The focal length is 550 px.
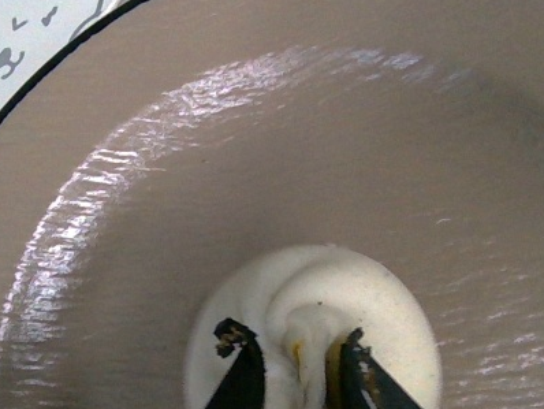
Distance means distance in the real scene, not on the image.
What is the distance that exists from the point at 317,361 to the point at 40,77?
0.428ft

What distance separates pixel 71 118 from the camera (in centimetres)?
16.8

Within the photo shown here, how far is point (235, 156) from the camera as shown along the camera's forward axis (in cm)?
16.6

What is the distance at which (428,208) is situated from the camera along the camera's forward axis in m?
0.141

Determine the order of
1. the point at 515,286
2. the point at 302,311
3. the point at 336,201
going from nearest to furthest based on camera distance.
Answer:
the point at 302,311, the point at 515,286, the point at 336,201

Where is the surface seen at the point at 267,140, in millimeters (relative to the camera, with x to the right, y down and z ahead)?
(-2, -19, 163)

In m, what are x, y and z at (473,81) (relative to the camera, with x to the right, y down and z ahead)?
(0.050, -0.030, 0.140)

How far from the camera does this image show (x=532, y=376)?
0.118m

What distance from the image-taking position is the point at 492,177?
0.447 feet

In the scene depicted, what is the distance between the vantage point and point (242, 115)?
16.6 cm

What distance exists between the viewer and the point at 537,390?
117 mm

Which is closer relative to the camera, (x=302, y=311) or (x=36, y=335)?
(x=302, y=311)

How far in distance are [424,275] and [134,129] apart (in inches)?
3.80

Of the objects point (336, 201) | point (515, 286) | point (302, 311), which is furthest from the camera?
point (336, 201)

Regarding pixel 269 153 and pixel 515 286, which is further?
pixel 269 153

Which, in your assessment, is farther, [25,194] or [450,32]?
[25,194]

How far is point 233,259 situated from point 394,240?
0.046 meters

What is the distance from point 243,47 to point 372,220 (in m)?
0.064

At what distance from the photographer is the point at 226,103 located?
6.59 inches

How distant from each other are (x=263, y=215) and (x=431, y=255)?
0.158 feet

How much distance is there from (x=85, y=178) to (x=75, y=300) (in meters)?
0.038

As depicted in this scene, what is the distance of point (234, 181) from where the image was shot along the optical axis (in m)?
0.164

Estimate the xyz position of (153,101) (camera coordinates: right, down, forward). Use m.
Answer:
(-0.037, -0.031, 0.169)
